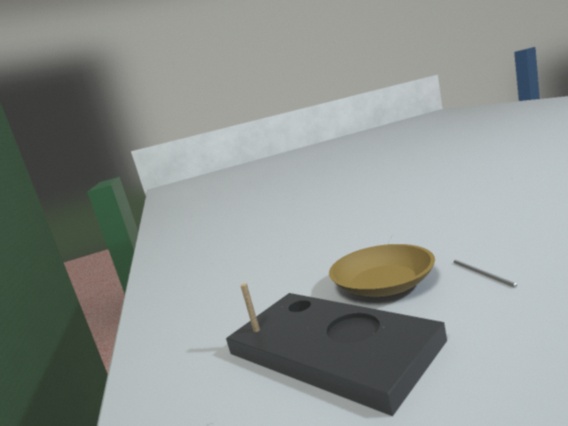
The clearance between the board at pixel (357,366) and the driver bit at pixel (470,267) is 7.0 cm.
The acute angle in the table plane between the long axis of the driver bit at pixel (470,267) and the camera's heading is 15 degrees.
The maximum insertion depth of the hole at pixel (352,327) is 0.3 cm.
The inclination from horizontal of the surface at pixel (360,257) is 52 degrees.
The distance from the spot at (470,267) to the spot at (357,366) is 14.0 cm.
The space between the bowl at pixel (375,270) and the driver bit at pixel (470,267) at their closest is 2.3 cm.
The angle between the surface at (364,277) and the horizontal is 1 degree.
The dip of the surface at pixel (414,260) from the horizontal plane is 42 degrees.
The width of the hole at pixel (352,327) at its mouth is 3.1 cm.
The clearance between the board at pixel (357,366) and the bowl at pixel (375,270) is 1.3 cm.
